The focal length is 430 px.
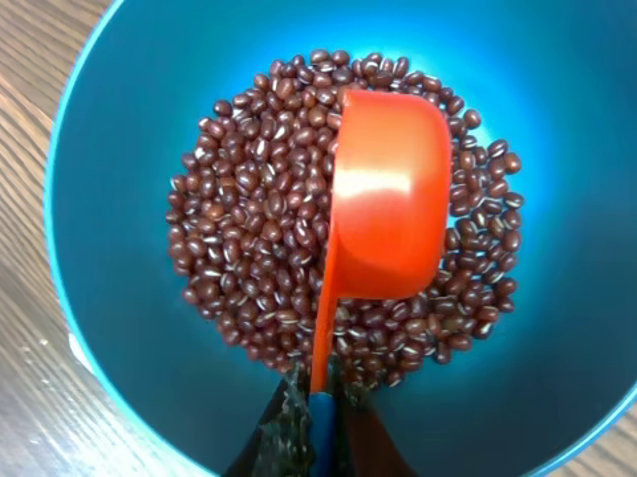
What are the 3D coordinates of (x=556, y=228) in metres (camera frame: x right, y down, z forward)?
(0.081, -0.003, 0.143)

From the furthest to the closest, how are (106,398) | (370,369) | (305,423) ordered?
1. (106,398)
2. (370,369)
3. (305,423)

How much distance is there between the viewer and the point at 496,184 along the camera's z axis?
157mm

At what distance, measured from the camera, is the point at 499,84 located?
15.3 centimetres

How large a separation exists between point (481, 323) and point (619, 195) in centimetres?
6.0

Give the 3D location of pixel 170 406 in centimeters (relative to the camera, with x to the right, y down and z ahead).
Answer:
(-4.0, 4.5, 11.6)

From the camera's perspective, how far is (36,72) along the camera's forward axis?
0.247 meters

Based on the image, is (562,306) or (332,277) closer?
(332,277)

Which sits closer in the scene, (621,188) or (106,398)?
(621,188)

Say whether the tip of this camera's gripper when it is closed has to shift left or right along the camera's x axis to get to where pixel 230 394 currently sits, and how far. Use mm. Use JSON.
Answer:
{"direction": "left", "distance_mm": 30}

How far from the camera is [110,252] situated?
13.3cm

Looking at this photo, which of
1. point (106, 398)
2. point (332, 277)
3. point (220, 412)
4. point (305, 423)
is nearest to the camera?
point (305, 423)

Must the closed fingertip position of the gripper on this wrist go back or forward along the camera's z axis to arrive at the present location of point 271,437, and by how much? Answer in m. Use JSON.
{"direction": "back", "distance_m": 0.030}

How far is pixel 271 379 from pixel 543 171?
121 millimetres

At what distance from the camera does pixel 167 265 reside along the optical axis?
154 millimetres

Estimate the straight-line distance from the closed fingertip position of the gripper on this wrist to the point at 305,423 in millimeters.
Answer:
27

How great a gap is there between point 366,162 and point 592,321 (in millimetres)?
76

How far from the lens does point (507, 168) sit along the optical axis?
0.158 meters

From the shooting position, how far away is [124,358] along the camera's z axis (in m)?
0.118

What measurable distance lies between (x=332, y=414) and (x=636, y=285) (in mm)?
85

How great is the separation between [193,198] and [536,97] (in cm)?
12.6

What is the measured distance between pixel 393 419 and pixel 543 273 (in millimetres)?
70

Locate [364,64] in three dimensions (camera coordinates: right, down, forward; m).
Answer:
(0.018, -0.068, 0.167)

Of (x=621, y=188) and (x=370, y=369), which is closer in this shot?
(x=621, y=188)

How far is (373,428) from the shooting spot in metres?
0.067

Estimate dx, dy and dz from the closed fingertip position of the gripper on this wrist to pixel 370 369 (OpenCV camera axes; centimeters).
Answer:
(1.5, 1.1, 5.5)

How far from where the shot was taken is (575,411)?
3.90 inches
